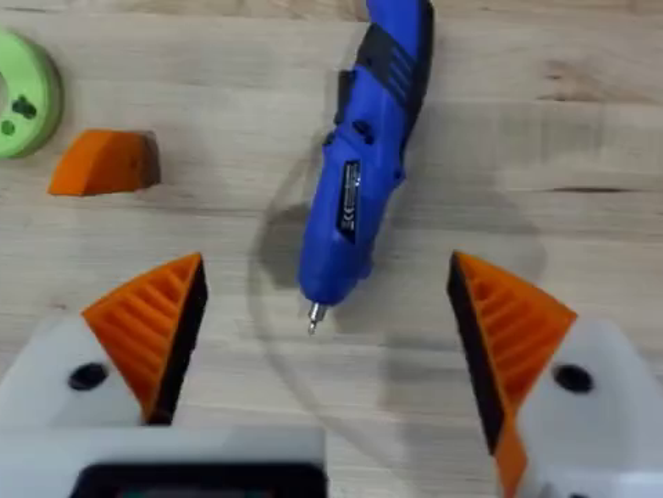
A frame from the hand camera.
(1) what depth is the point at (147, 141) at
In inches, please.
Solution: Close to 13.9 in.
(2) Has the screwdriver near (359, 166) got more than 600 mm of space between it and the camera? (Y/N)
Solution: N
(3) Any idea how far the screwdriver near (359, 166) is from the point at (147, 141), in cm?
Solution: I get 15.5 cm.
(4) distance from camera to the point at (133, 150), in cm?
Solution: 33.1 cm from the camera.
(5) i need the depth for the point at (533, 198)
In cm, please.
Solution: Somewhere near 35.1 cm.
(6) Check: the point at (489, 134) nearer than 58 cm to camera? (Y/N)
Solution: Y
